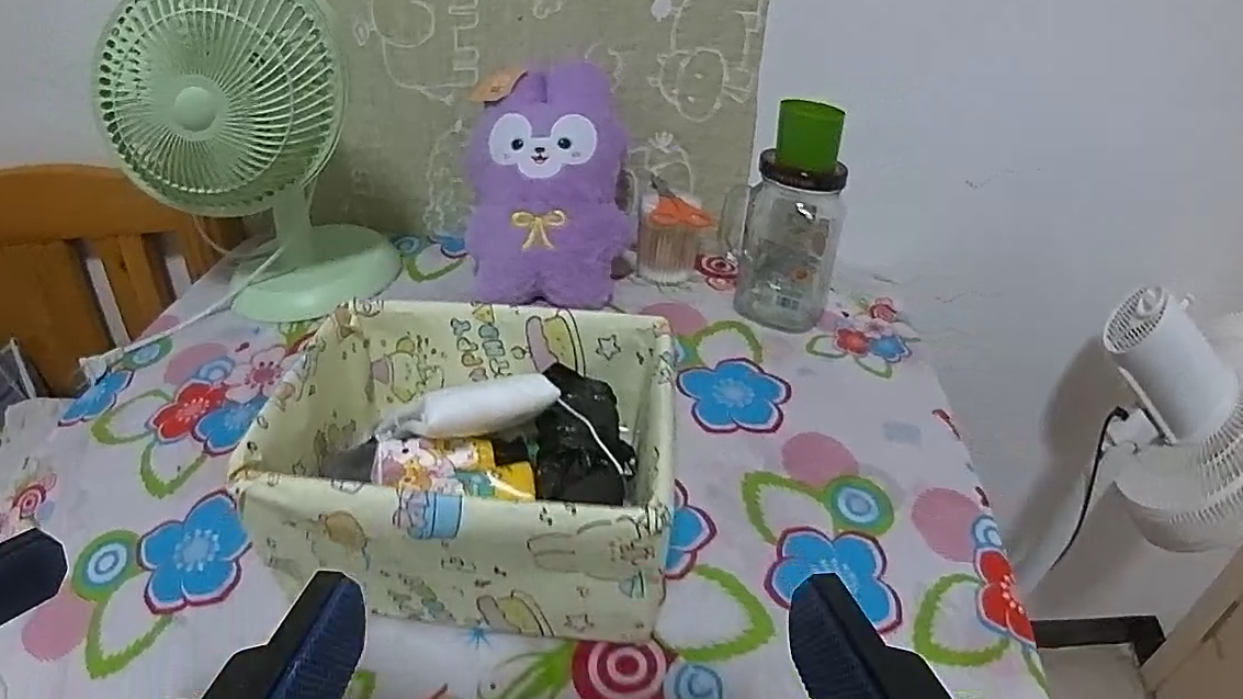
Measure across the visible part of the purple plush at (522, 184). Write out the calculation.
Physical size ~ 12.4 cm
Opposite edges: (472, 184), (617, 184)
Size in pixels = 617 - 472 = 145 px
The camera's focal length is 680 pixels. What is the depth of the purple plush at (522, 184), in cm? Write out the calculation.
Distance = focal length * physical size / size in pixels = 680 * 12.4 / 145 = 58.2 cm
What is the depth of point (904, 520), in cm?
38.5
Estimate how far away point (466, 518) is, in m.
0.26
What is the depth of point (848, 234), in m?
0.64
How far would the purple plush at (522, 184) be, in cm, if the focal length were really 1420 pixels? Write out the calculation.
Distance = focal length * physical size / size in pixels = 1420 * 12.4 / 145 = 121.4 cm
